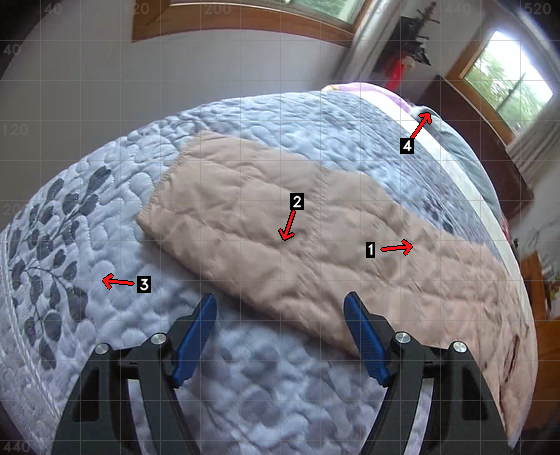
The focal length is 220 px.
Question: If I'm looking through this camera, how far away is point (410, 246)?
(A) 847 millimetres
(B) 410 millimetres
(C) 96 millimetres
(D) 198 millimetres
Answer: (D) 198 millimetres

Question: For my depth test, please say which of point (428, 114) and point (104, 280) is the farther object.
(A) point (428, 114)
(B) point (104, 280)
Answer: (A) point (428, 114)

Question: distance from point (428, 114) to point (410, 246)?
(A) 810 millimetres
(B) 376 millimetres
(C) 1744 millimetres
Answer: (A) 810 millimetres

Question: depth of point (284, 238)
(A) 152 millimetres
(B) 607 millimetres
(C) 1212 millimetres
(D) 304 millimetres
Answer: (A) 152 millimetres

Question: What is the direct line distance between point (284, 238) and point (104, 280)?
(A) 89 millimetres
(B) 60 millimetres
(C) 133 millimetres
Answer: (C) 133 millimetres

